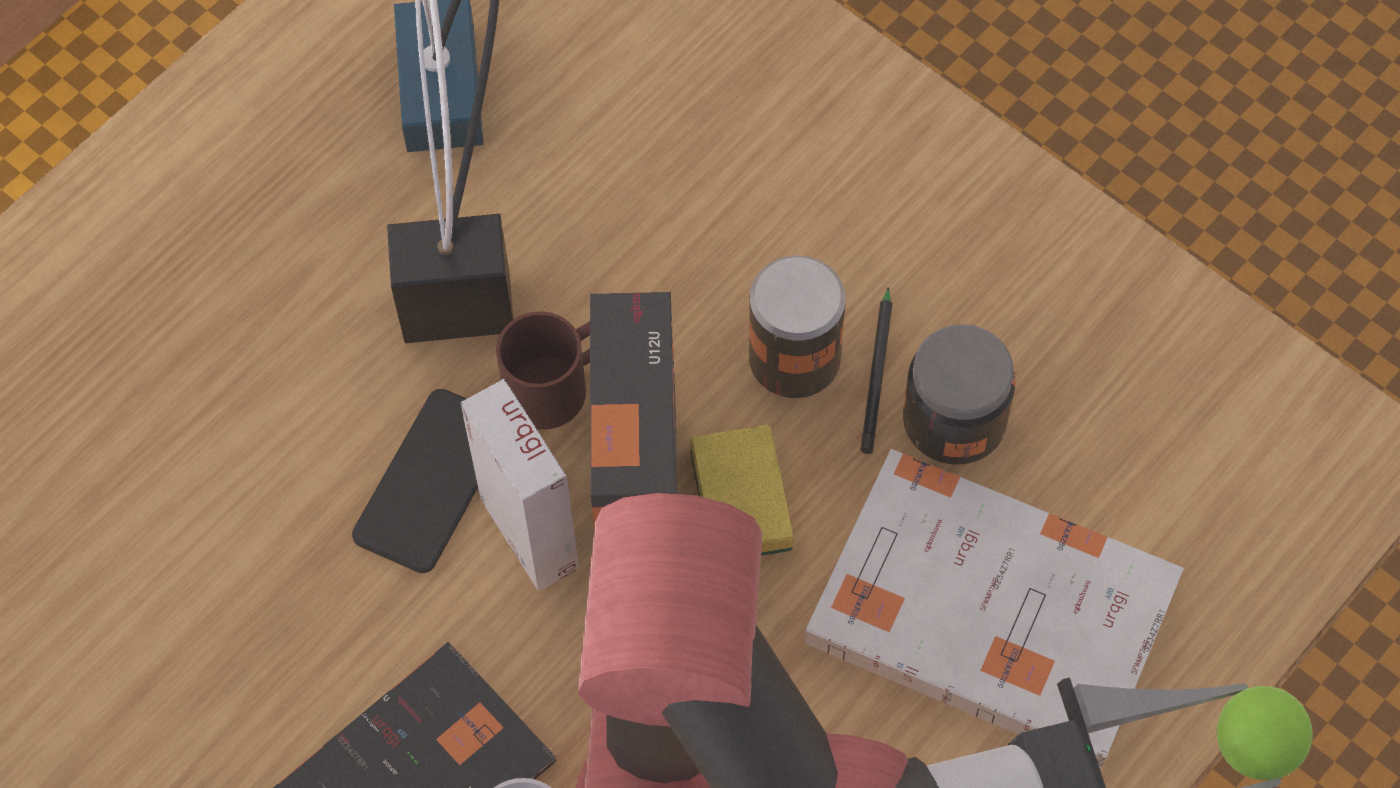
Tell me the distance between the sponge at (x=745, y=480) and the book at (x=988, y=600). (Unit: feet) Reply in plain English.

The book at (x=988, y=600) lies at a distance from the sponge at (x=745, y=480) of about 0.7ft.

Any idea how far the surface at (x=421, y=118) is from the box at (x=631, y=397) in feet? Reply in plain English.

distance from the surface at (x=421, y=118) to the box at (x=631, y=397) is roughly 1.4ft

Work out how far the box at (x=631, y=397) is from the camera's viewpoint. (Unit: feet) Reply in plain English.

The image puts the box at (x=631, y=397) at a depth of 6.2ft.

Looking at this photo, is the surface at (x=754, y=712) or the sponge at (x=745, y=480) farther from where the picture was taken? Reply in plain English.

Comparing the surface at (x=754, y=712) with the sponge at (x=745, y=480), the object at greater depth is the sponge at (x=745, y=480).

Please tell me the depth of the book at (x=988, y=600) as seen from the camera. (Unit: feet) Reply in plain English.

The image puts the book at (x=988, y=600) at a depth of 6.6ft.

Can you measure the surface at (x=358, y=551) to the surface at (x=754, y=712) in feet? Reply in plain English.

The surface at (x=754, y=712) lies at a distance from the surface at (x=358, y=551) of about 1.9ft.

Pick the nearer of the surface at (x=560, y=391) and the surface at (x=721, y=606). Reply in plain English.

In this photo, of the surface at (x=560, y=391) and the surface at (x=721, y=606), the one closer to the camera is the surface at (x=721, y=606).

